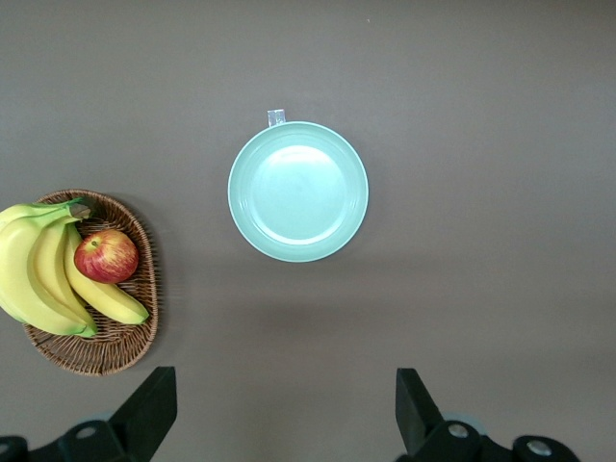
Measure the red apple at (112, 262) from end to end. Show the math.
True size ≈ 7.6 cm
Endpoints: (87, 237), (128, 278)
Apparent size = √((128 − 87)² + (278 − 237)²) = 58 px
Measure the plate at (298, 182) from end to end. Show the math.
True size ≈ 19.8 cm
Endpoints: (298, 121), (298, 262)
Apparent size = 262 − 121 = 141 px
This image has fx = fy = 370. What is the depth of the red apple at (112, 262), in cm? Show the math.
Distance = focal length × true size / apparent size = 370 × 7.6 / 58 = 48.5 cm
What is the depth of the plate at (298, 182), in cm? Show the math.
Distance = focal length × true size / apparent size = 370 × 19.8 / 141 = 52.0 cm
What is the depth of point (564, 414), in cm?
59.1
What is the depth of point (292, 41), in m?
0.521
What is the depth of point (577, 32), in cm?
51.4
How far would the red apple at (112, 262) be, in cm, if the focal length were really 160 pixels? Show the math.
Distance = focal length × true size / apparent size = 160 × 7.6 / 58 = 21.0 cm
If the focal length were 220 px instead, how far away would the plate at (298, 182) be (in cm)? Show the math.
Distance = focal length × true size / apparent size = 220 × 19.8 / 141 = 30.9 cm
